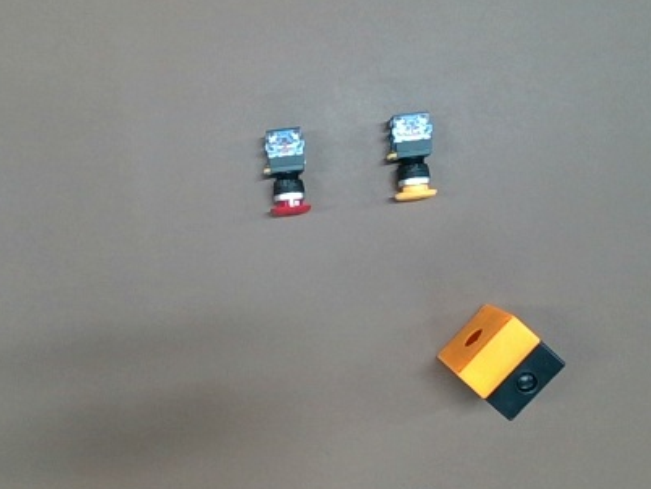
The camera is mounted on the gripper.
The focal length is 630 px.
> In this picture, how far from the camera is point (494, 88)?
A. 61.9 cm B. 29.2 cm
A.
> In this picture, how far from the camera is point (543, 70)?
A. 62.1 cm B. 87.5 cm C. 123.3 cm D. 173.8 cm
A.
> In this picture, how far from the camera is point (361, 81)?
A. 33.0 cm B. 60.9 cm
B.
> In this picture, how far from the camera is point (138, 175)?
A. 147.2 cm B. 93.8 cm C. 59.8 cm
C.
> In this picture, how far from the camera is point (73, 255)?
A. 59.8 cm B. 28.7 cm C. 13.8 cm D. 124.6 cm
A.
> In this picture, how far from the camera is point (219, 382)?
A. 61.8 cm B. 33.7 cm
A.
